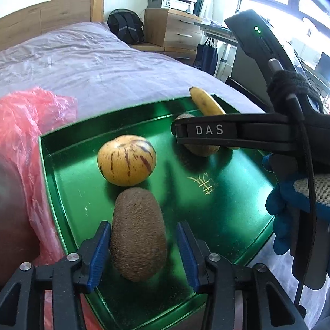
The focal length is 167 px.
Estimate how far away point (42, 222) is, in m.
0.108
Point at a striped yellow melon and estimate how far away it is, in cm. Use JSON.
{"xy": [127, 159], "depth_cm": 13.3}
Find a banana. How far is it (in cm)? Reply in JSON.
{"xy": [205, 104], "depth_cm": 21.1}
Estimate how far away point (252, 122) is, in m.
0.069
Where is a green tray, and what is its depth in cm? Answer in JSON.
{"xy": [55, 173], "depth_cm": 16.8}
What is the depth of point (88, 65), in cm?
37.6
